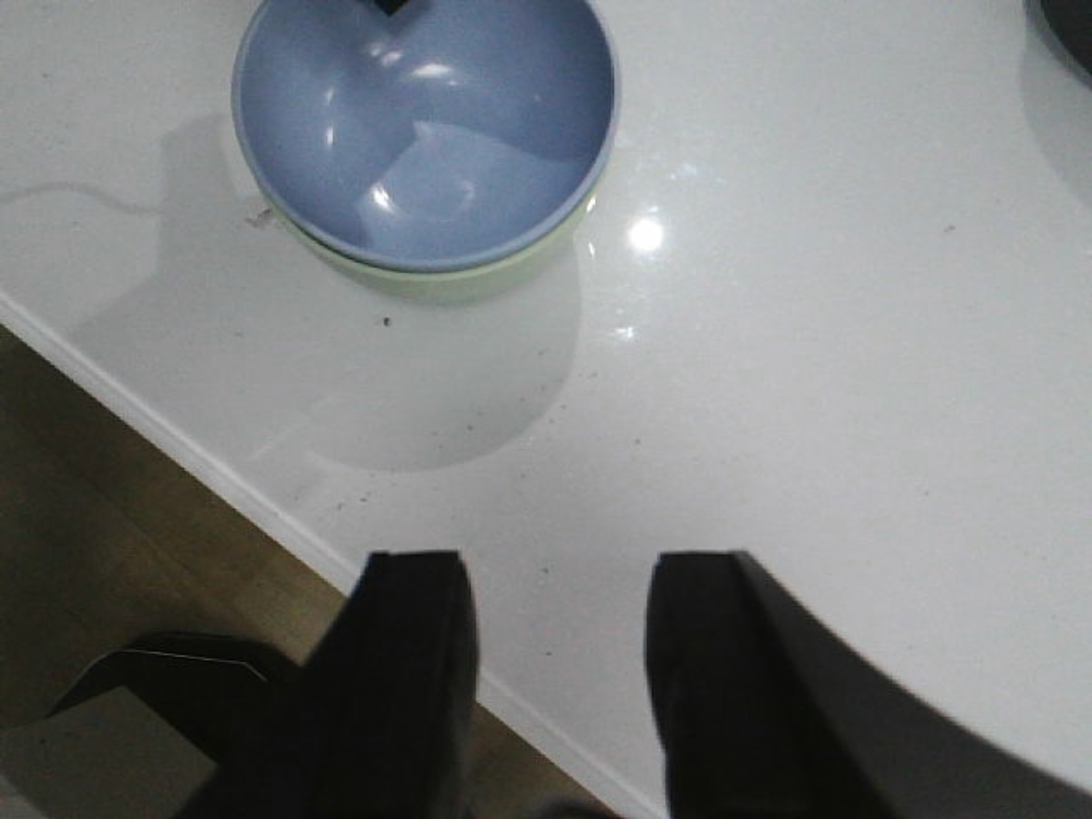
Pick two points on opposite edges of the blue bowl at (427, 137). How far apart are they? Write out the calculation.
True span ≈ 13.1 cm
Edges: (238, 136), (609, 136)
Span in the image = 609 − 238 = 371 px
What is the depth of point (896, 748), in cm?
7.0
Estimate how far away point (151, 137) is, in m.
0.383
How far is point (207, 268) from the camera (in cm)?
35.7
